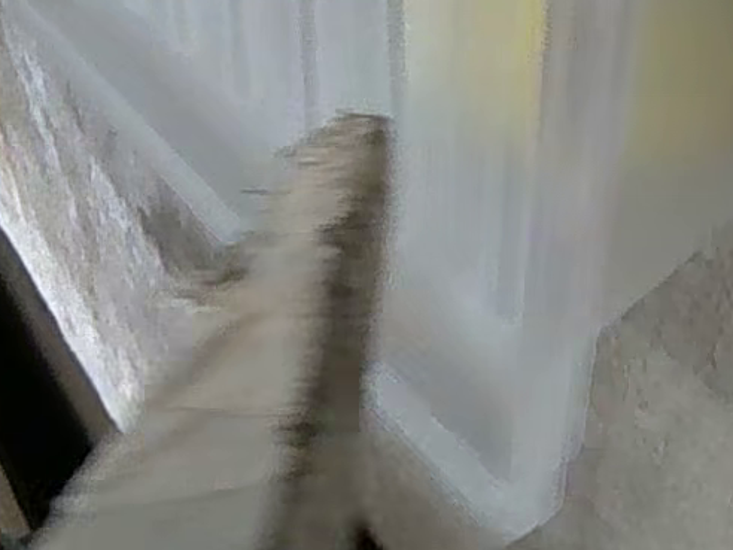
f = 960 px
> Does point <639, 328> or point <61, 254> sit farther from the camera?
Point <61, 254>, it's more distant.
> What's the 3D distance point <252, 2> to point <61, 254>?
Straight line: 62.2 cm.
> From the camera's point of view, which is nearer: point <663, 488> or point <21, 291>?
Point <663, 488>, it seems.
> What depth does the camera see point <687, 337> at?
The camera is 25.0 cm from point <687, 337>.
> what depth is point <252, 2> at
I'd say 39.9 cm.
